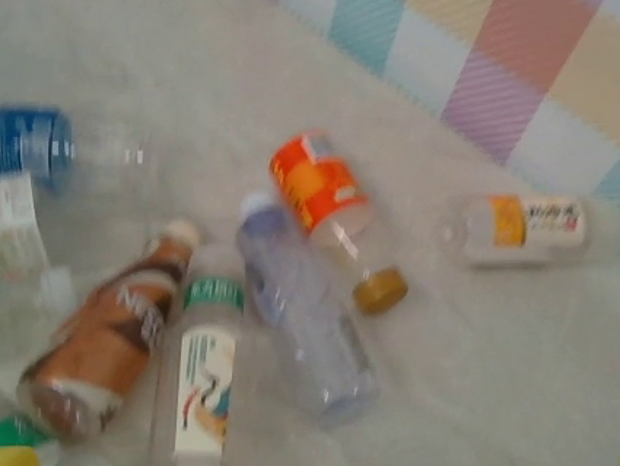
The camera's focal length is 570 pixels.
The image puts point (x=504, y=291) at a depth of 48.1 cm.
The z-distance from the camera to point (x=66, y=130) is 44.2 cm.
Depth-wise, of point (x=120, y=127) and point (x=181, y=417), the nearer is point (x=181, y=417).
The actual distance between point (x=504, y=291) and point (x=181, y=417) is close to 29.6 cm.
